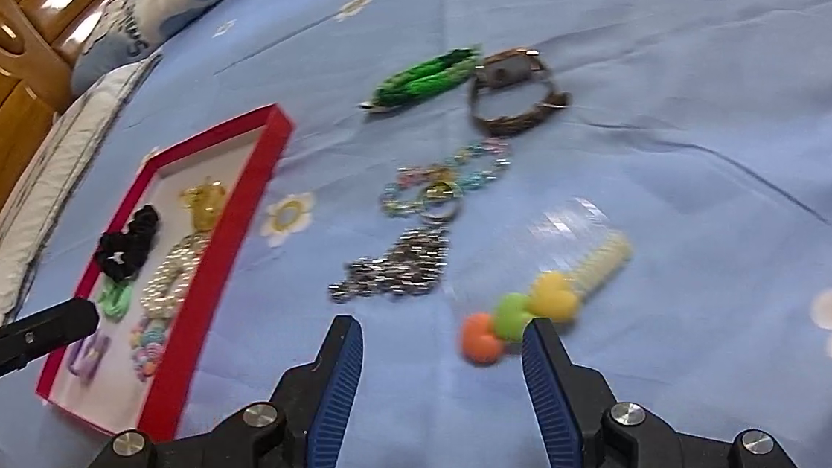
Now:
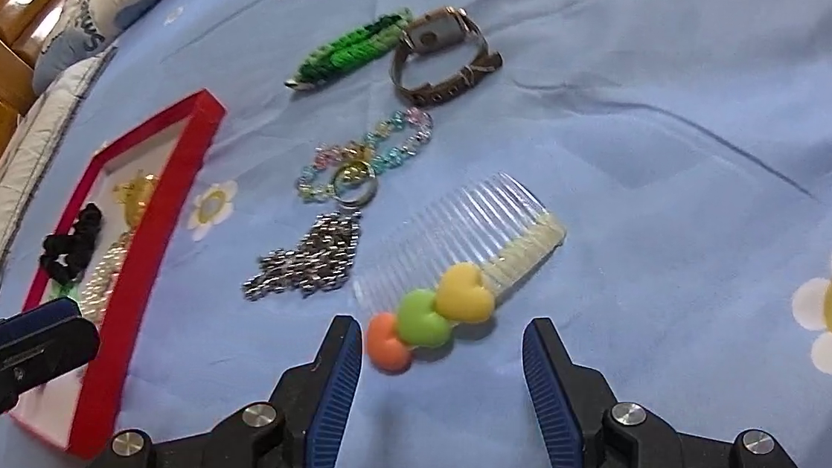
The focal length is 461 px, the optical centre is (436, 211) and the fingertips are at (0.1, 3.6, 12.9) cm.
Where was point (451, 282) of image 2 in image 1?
[541, 287]
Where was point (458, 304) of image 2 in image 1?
[548, 305]
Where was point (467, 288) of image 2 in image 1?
[555, 292]
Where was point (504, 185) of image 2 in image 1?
[580, 208]
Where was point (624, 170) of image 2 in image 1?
[680, 199]
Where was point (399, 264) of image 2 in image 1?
[487, 273]
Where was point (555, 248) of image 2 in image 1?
[625, 262]
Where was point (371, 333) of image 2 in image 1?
[468, 330]
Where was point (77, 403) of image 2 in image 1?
[146, 396]
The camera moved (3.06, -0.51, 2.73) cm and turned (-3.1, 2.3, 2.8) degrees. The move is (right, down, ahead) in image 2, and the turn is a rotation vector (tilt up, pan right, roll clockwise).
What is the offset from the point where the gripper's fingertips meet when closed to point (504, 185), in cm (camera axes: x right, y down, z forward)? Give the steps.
In image 1: (580, 208)
Lens distortion: too large to triangulate
Depth ~ 18.1 cm
Right of the camera = (x - centre x) * depth / focal length = (504 - 436) * 18.1 / 461 = 2.7 cm
Down from the camera = (y - centre y) * depth / focal length = (185 - 211) * 18.1 / 461 = -1.0 cm
From the fingertips = (right, down, depth) - fingertips = (2.7, -1.0, 18.1) - (0.1, 3.6, 12.9) = (2.6, -4.6, 5.2) cm
Between the fingers? no
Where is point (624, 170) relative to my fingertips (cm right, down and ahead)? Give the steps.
In image 1: (680, 199)
Lens distortion: too large to triangulate
Depth ~ 16.1 cm
Right of the camera ~ 7.0 cm
Down from the camera ~ -1.6 cm
From the fingertips = (right, down, depth) - fingertips = (7.0, -1.6, 16.1) - (0.1, 3.6, 12.9) = (6.9, -5.2, 3.2) cm
Between the fingers? no
